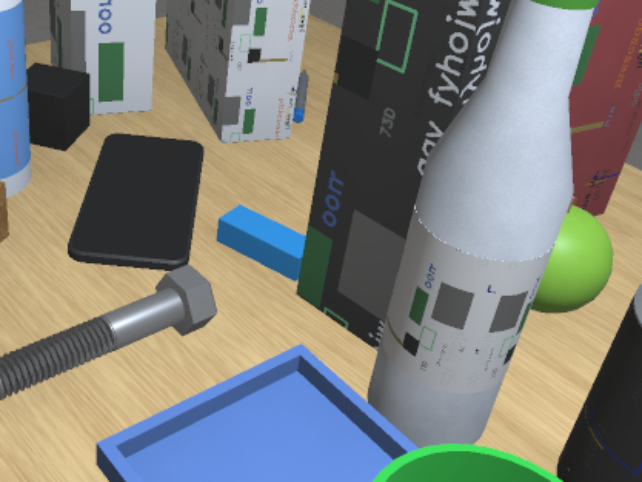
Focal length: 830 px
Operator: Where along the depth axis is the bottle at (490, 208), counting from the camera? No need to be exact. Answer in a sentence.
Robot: I'd estimate 331 mm.
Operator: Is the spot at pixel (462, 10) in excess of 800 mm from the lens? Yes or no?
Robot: no
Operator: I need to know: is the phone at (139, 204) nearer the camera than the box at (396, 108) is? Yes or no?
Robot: no
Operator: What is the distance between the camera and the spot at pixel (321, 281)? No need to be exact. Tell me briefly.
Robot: Maybe 470 mm.
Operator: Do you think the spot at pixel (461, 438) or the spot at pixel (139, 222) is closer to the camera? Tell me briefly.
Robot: The spot at pixel (461, 438), by the look of it.
